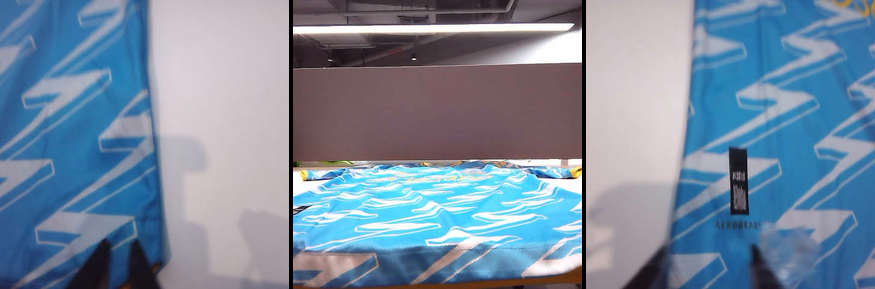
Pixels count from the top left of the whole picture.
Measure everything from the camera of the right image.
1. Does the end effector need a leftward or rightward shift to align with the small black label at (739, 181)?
right
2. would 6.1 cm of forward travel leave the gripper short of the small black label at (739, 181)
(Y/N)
Y
